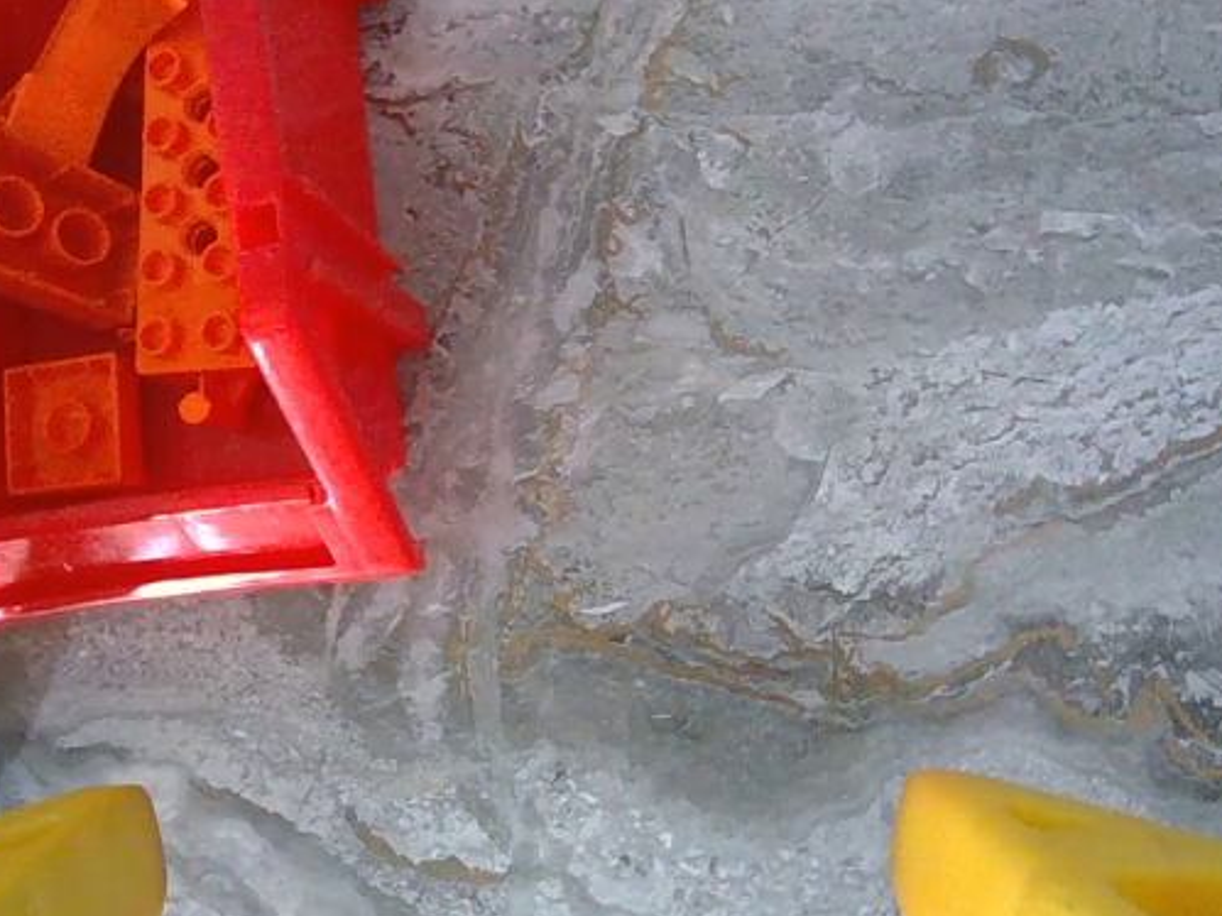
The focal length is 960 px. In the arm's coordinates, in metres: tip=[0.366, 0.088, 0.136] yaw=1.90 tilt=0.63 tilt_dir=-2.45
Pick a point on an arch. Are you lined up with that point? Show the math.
Arch: pixel (99, 13)
Spot straight below the gripper: (665, 705)
Error right in the image ≈ -0.118 m
Error up in the image ≈ 0.159 m
Image right, in the arm's axes = (cos(yaw), sin(yaw)) = (cos(1.90), sin(1.90)) = (-0.323, 0.946)
Image up, in the arm's axes = (-sin(yaw), cos(yaw)) = (-0.946, -0.323)
Move = error right × image right + error up × image up = -0.118 × (-0.323, 0.946) + 0.159 × (-0.946, -0.323) = (-0.112, -0.163) m
New position = tip + move = (0.366, 0.088) + (-0.112, -0.163) = (0.254, -0.075) m
Distance to move = √((-0.112)² + (-0.163)²) = 0.198 m
Lined up (within 0.02 m)? 0.198 ≥ 0.02, so no
